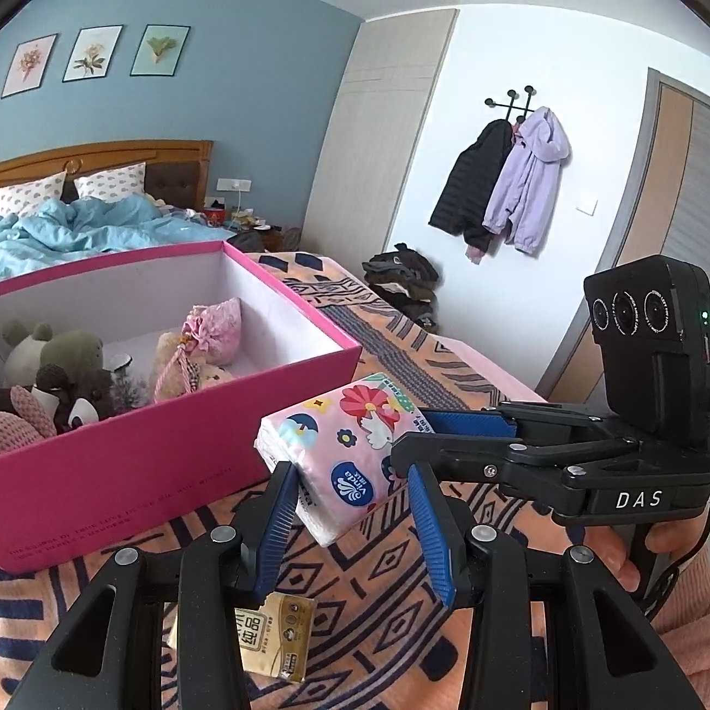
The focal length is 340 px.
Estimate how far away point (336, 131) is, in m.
1.866
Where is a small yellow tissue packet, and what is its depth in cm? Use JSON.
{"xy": [272, 634], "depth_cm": 13.7}
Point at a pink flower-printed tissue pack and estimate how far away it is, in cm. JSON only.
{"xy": [339, 437], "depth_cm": 12.8}
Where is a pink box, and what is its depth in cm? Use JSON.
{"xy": [130, 299], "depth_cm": 29.5}
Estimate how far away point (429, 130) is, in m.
1.439
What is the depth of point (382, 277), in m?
1.631
